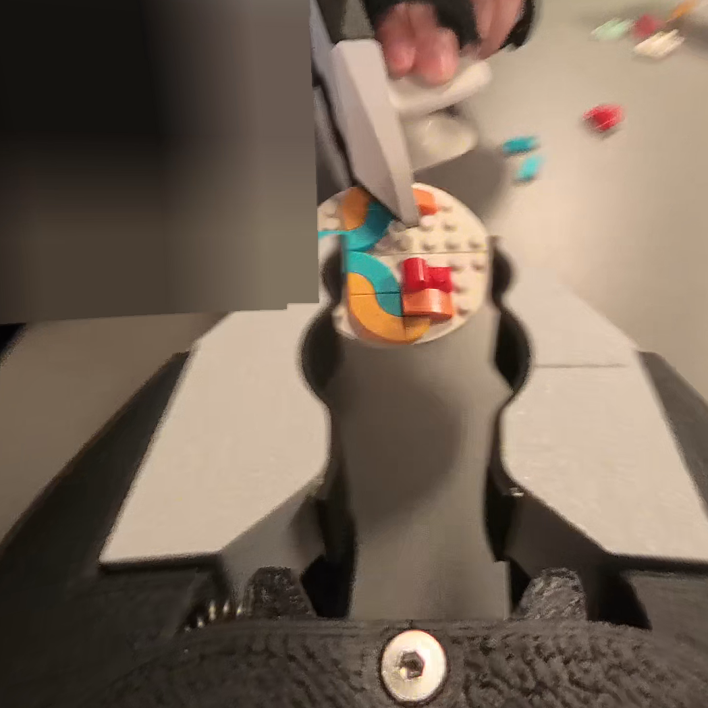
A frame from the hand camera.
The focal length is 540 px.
Q1. Depth estimate for the grey table @ <647, 272>, please. A rough figure will do.
A1. 0.21 m.

Q2. How far does the camera sit from the surface at <615, 460>? A rough figure will do.
A2. 0.07 m.

Q3. For this image, determine the depth of the surface at <233, 556>. A rough figure will do.
A3. 0.07 m.

